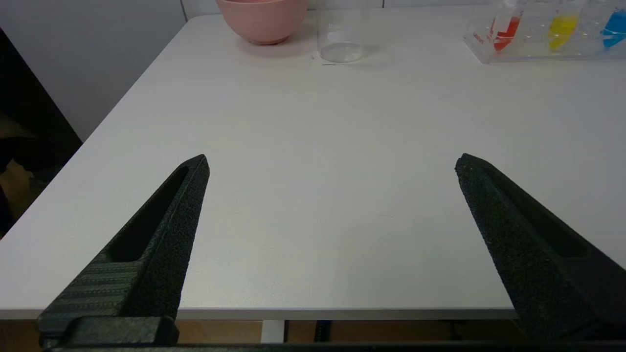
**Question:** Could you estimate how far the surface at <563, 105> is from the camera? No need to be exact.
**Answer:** roughly 35 cm

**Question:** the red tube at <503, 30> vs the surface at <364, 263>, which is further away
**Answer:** the red tube at <503, 30>

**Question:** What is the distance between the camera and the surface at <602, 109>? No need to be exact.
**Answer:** roughly 34 cm

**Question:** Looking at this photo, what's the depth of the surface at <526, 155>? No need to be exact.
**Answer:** roughly 30 cm

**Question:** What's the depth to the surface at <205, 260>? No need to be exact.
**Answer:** roughly 24 cm

